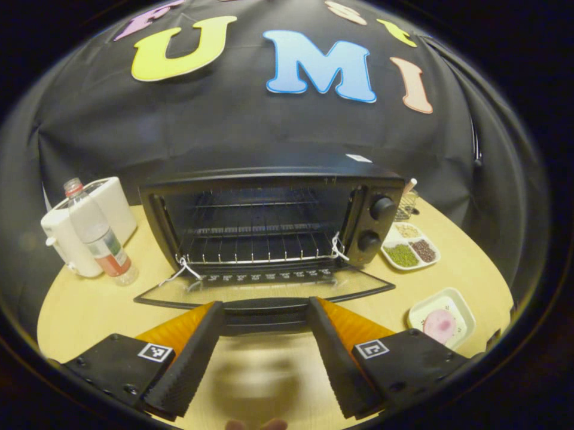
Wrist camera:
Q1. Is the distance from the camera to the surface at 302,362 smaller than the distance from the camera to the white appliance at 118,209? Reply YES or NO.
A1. YES

